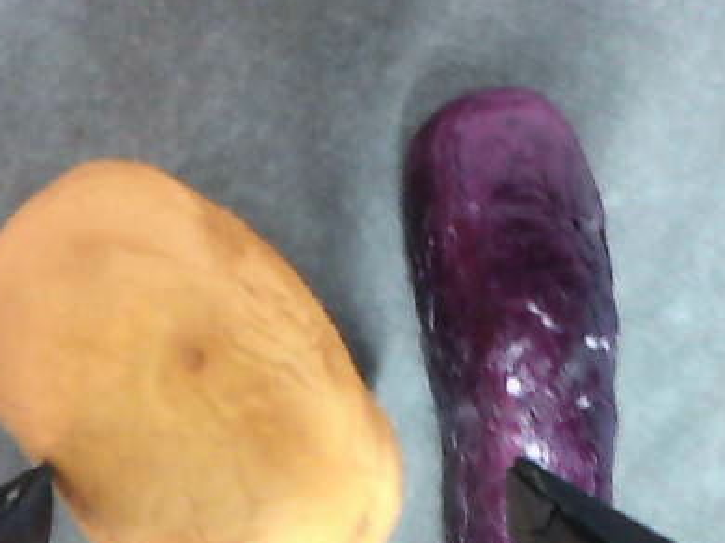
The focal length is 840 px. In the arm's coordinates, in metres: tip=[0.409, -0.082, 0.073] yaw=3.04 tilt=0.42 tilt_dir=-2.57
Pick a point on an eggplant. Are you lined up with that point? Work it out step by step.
Eggplant: pixel (504, 233)
Spot straight below the gripper: (265, 476)
Gap right in the picture ≈ 0.055 m
Gap up in the picture ≈ 0.040 m
Picture right, in the arm's axes = (cos(yaw), sin(yaw)) = (cos(3.04), sin(3.04)) = (-0.995, 0.101)
Picture up, in the arm's axes = (-sin(yaw), cos(yaw)) = (-0.101, -0.995)
Move = gap right × picture right + gap up × picture up = 0.055 × (-0.995, 0.101) + 0.040 × (-0.101, -0.995) = (-0.059, -0.034) m
Target = tip + move = (0.409, -0.082) + (-0.059, -0.034) = (0.350, -0.116) m
Length of the move = √((-0.059)² + (-0.034)²) = 0.068 m
Lined up (within 0.02 m)? 0.068 ≥ 0.02, so no
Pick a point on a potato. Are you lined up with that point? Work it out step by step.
Potato: pixel (158, 359)
Spot straight below the gripper: (265, 476)
Gap right in the picture ≈ -0.017 m
Gap up in the picture ≈ 0.019 m
Picture right, in the arm's axes = (cos(yaw), sin(yaw)) = (cos(3.04), sin(3.04)) = (-0.995, 0.101)
Picture up, in the arm's axes = (-sin(yaw), cos(yaw)) = (-0.101, -0.995)
Move = gap right × picture right + gap up × picture up = -0.017 × (-0.995, 0.101) + 0.019 × (-0.101, -0.995) = (0.015, -0.021) m
Target = tip + move = (0.409, -0.082) + (0.015, -0.021) = (0.424, -0.103) m
Length of the move = √(0.015² + (-0.021)²) = 0.026 m
Lined up (within 0.02 m)? 0.026 ≥ 0.02, so no
